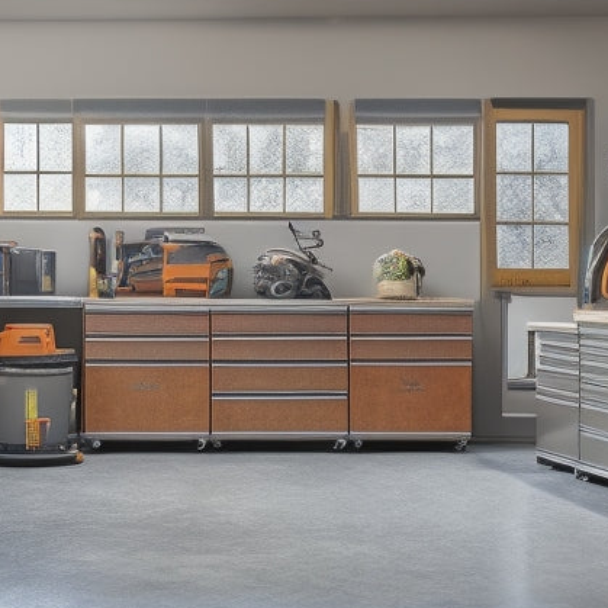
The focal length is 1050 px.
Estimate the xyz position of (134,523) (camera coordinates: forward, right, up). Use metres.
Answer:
(4.85, -0.79, -1.02)

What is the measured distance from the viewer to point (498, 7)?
7.64 meters

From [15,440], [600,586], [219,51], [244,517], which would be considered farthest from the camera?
[219,51]

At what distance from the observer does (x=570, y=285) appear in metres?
7.90

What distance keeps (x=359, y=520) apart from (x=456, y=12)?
13.9 ft

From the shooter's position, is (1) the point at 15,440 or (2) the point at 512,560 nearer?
(2) the point at 512,560

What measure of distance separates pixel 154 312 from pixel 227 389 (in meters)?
0.72

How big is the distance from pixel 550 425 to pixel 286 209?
248 cm

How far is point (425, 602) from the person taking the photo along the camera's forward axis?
3648mm

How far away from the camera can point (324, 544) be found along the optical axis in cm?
448

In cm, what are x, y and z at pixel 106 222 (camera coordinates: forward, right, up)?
(768, -146, 60)

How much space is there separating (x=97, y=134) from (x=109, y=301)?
4.72 feet

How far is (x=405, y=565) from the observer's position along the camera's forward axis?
164 inches

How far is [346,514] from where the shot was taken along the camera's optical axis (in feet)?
16.8

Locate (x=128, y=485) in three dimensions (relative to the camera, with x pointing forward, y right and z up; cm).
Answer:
(583, -98, -101)

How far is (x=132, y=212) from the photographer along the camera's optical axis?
7687mm

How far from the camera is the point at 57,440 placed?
652cm

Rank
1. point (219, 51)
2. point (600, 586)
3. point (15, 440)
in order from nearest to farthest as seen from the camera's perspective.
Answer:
point (600, 586)
point (15, 440)
point (219, 51)

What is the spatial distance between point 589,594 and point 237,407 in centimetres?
365

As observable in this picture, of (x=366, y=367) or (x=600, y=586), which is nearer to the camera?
(x=600, y=586)

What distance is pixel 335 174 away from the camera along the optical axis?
782 cm

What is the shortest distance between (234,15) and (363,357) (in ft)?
8.79

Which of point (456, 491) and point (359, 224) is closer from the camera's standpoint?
point (456, 491)
